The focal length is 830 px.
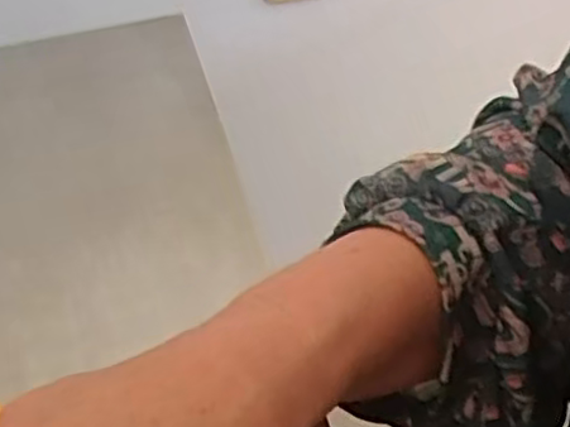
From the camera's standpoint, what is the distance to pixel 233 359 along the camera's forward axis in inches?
9.15

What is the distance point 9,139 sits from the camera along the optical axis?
1.487 ft

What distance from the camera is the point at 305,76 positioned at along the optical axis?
0.931 m

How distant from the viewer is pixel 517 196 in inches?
12.19

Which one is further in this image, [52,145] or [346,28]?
[346,28]

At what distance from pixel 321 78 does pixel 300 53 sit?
0.044 m

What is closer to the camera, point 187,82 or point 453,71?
point 187,82

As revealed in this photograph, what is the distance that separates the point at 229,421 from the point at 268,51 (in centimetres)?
71.7

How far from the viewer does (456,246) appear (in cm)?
29.2

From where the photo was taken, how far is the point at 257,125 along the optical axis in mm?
946

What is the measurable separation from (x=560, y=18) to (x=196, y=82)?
0.609m

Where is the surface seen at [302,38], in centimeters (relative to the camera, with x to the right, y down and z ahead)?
(1.9, -19.1, 90.2)

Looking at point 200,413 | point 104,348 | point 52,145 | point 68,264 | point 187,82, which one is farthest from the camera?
point 187,82

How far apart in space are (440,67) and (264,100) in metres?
0.211

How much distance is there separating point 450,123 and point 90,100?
61.1cm

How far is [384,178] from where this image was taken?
12.40 inches

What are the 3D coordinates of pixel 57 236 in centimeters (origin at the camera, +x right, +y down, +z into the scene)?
(-10.6, 1.1, 38.7)

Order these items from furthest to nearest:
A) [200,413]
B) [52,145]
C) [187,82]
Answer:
[187,82]
[52,145]
[200,413]

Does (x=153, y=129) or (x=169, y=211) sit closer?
(x=169, y=211)

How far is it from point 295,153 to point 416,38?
19.3 cm

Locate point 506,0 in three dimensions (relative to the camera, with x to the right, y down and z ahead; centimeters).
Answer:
(25.1, -24.2, 93.4)

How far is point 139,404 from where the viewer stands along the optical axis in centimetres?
22.2

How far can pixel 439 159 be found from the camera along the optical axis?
31.3cm
